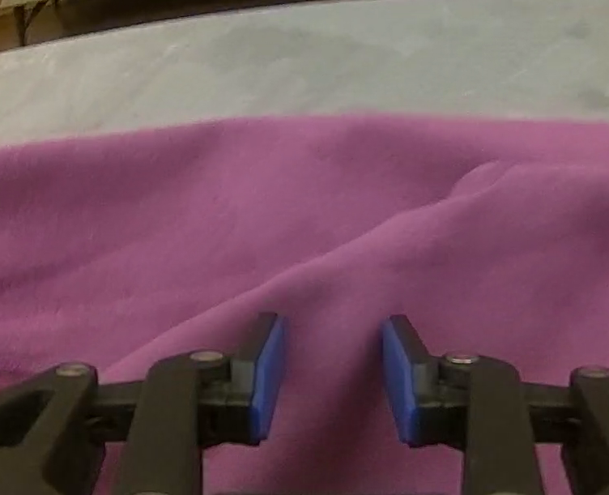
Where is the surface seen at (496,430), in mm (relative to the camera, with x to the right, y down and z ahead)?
(27, 26, 80)

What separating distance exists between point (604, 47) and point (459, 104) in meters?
0.120

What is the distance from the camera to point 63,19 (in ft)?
5.044

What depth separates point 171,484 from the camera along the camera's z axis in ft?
0.225

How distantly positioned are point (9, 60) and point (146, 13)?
119.6 cm

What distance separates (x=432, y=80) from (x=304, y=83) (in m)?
0.072

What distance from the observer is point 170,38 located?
0.393 metres

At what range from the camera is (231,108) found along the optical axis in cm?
32.3

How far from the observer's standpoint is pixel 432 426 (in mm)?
98

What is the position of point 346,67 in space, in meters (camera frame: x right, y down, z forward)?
(0.024, -0.104, 0.338)

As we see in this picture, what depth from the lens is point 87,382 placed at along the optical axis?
94 mm

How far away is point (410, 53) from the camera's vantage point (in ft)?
1.122

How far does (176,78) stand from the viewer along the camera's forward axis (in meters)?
0.353

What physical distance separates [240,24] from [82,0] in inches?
57.37

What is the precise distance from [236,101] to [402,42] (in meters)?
0.110

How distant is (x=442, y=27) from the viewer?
0.360 metres

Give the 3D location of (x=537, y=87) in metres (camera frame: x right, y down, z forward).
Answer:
(0.128, -0.087, 0.306)
